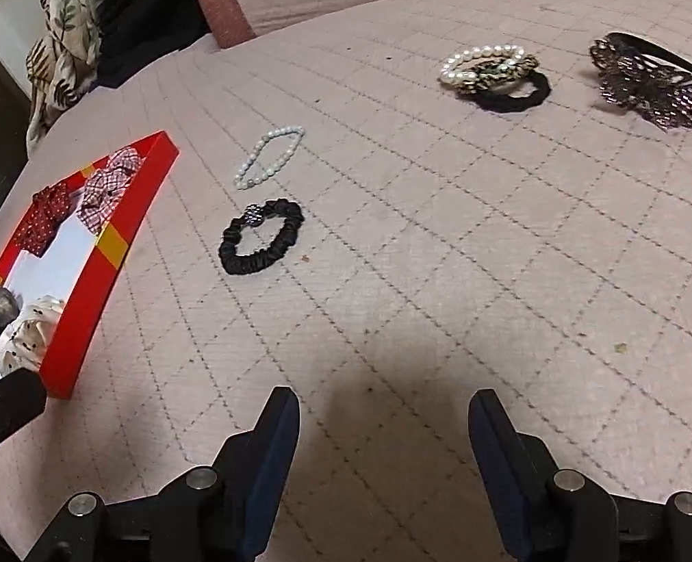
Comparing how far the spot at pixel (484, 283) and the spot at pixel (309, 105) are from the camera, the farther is the spot at pixel (309, 105).
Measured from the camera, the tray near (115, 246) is 12 inches away.
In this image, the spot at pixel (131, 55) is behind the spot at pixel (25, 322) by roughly 17 inches.
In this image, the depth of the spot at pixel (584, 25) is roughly 11 inches.
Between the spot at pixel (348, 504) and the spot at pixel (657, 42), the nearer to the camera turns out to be the spot at pixel (348, 504).
